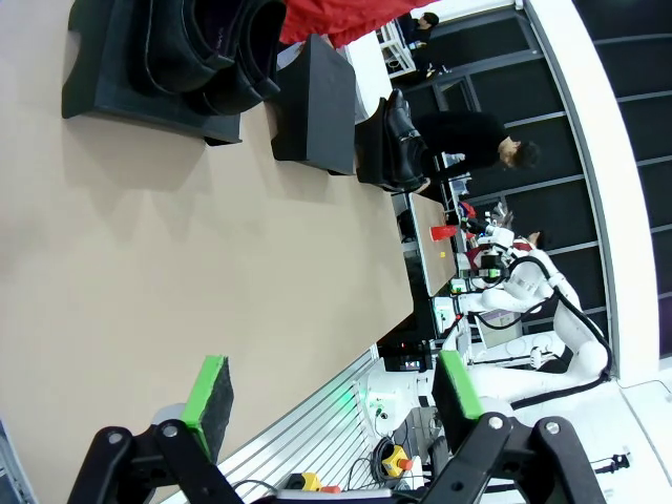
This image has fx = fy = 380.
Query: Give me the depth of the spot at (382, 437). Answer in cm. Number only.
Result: 109.2
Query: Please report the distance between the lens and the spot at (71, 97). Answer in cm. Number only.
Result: 28.9
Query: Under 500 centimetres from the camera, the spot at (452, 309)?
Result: yes
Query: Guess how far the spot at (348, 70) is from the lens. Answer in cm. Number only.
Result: 72.1
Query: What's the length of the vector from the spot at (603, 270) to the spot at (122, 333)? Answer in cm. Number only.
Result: 536.3
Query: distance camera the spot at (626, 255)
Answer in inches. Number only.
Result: 147.9
